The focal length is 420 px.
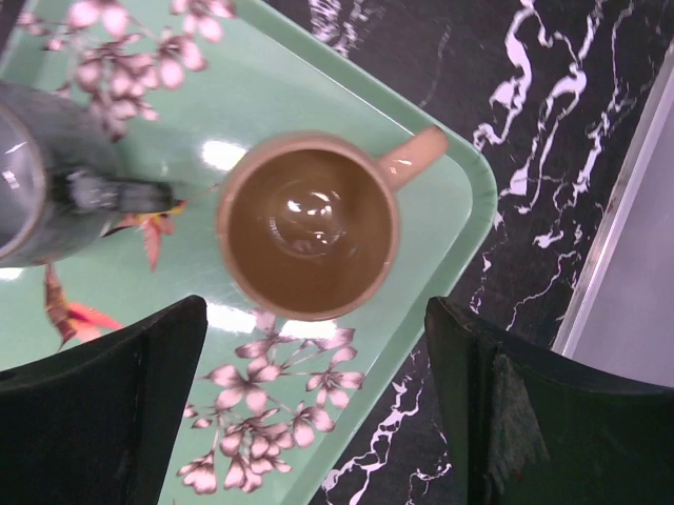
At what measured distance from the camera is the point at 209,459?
0.312 m

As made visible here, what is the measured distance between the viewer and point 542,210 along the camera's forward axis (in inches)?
11.84

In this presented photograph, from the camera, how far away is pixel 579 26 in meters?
0.277

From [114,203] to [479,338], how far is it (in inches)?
6.89

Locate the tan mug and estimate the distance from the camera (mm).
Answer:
(308, 223), 271 mm

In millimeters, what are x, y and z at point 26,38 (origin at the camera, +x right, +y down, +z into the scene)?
(-181, -127, 239)

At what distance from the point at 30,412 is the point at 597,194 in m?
0.345

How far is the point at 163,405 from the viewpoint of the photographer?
0.110m

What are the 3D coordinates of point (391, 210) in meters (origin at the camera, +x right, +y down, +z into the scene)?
(0.025, -0.022, 0.197)

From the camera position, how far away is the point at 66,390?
6.9 cm

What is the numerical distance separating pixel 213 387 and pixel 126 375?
0.227m

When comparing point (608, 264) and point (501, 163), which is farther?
point (608, 264)

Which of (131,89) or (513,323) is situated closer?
(131,89)

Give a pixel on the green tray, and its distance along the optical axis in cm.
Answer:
[317, 95], 26.8 cm

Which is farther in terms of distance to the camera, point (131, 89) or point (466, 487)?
point (131, 89)

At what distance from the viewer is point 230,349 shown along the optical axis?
0.296 meters

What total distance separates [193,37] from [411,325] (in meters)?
0.238

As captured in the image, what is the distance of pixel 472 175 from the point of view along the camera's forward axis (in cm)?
28.3

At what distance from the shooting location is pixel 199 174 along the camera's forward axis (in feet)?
0.888
